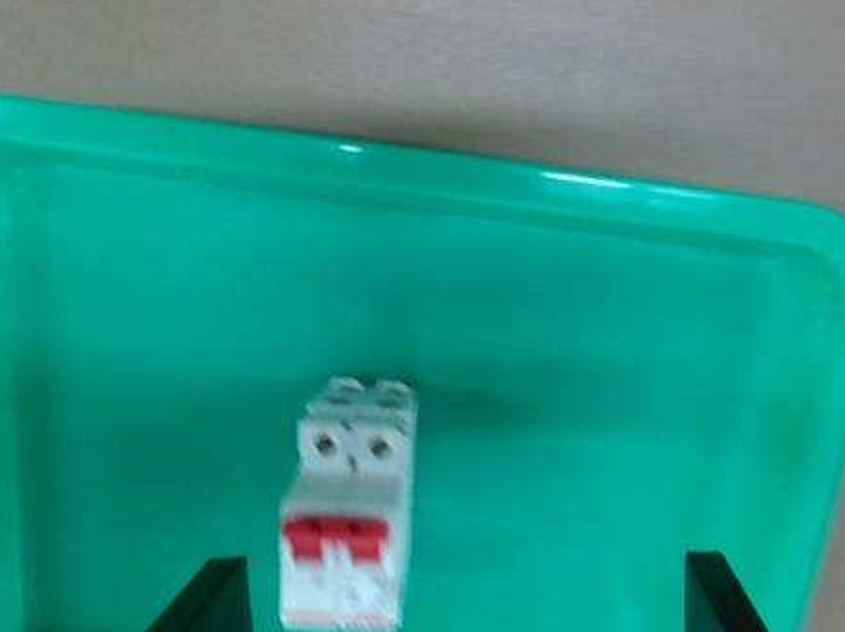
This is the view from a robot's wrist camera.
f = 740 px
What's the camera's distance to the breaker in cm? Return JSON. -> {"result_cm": 22.0}
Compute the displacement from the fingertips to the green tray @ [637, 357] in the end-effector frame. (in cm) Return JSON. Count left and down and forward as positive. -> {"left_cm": -5.8, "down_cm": -2.4, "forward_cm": 12.0}
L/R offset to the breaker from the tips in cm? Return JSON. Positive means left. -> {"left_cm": 4.0}
